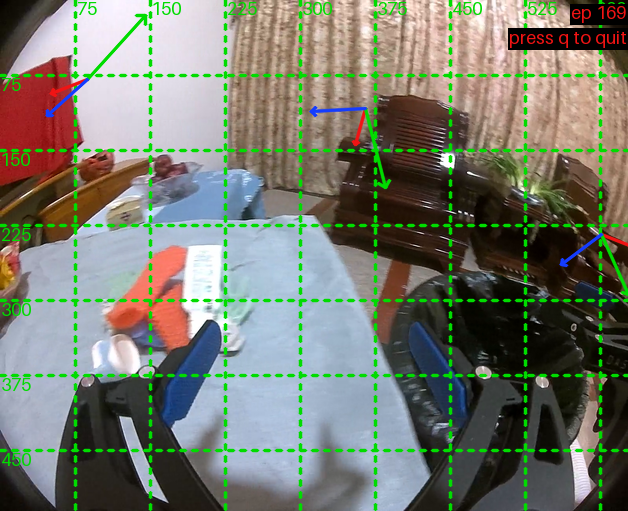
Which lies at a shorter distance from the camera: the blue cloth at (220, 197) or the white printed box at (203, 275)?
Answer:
The white printed box
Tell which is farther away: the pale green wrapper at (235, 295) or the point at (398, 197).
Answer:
The point at (398, 197)
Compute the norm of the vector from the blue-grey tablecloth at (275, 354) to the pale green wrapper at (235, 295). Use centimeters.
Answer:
Roughly 9.5 centimetres
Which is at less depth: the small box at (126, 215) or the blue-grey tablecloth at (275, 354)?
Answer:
The blue-grey tablecloth
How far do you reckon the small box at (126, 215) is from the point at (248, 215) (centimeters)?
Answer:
Roughly 59.7 centimetres
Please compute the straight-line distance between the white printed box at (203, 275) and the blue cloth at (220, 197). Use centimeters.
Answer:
Roughly 49.3 centimetres
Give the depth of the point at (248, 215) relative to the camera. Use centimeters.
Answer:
Roughly 105.1 centimetres
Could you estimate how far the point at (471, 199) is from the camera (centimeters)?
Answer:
Roughly 107.4 centimetres
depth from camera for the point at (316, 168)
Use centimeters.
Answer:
Roughly 216.3 centimetres
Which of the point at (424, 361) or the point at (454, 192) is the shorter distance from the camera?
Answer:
The point at (424, 361)
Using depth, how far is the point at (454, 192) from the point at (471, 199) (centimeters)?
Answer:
Roughly 16.0 centimetres
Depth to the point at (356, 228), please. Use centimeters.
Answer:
Roughly 137.5 centimetres
